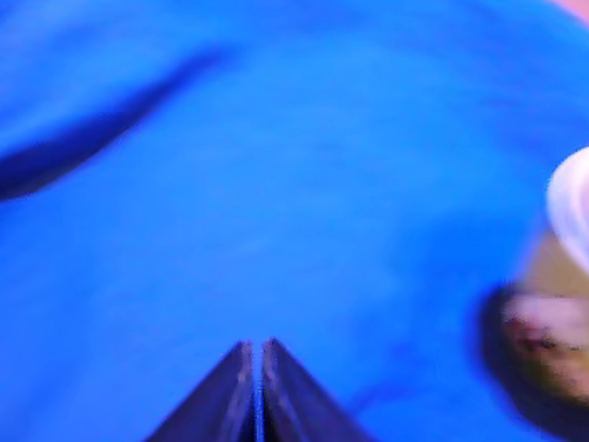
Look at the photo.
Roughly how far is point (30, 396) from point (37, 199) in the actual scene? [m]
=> approx. 0.097 m
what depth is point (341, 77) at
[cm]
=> approx. 41.7 cm
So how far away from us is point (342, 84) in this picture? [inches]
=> approx. 16.3 in
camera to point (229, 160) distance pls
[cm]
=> approx. 37.2 cm
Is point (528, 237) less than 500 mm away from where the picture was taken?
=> yep
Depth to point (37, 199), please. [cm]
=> approx. 33.8 cm
